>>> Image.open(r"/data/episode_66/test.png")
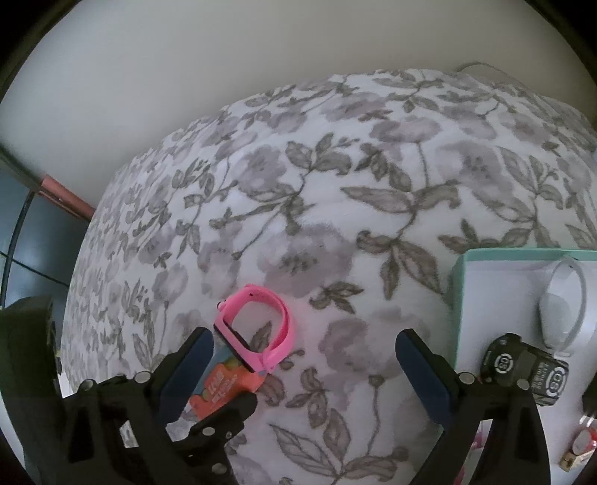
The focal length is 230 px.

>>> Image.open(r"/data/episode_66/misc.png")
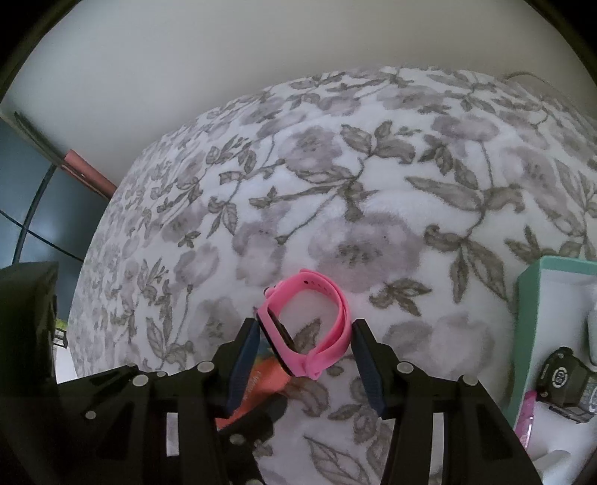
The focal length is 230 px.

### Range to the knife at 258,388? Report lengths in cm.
~11 cm.

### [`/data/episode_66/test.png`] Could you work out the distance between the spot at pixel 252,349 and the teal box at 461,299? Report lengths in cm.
~14 cm.

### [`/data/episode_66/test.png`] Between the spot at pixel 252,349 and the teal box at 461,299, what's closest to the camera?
The teal box at 461,299.

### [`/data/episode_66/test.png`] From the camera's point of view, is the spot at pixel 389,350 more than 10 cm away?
Yes.

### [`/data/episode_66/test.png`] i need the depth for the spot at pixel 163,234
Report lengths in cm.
~26 cm.

